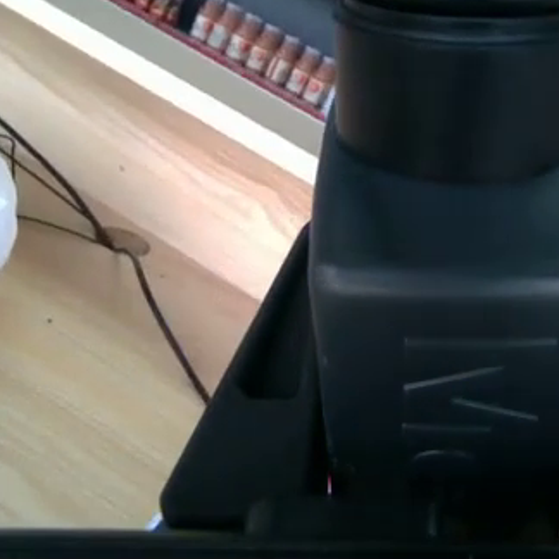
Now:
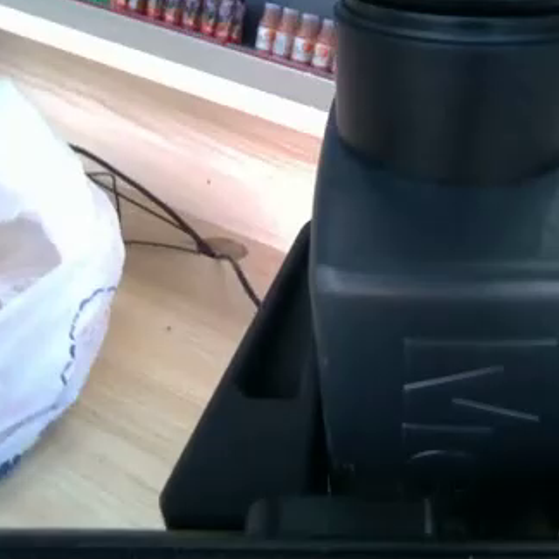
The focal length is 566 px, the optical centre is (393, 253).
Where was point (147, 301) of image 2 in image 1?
[29, 287]
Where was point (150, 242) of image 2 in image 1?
[45, 221]
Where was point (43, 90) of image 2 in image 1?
out of view
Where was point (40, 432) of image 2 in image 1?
out of view
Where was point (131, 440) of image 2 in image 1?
out of view
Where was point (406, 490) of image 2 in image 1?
on the gripper
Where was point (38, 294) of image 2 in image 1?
out of view
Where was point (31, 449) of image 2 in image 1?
out of view
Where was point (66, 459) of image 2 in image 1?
out of view
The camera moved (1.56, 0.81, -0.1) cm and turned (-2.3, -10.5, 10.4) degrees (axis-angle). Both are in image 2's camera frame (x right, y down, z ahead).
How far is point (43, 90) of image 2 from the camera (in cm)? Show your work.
Same point in image 1: out of view, so can't triangulate
Depth by eye: about 56.9 cm
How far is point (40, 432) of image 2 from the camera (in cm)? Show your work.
Same point in image 1: out of view, so can't triangulate
Depth by eye: about 28.0 cm
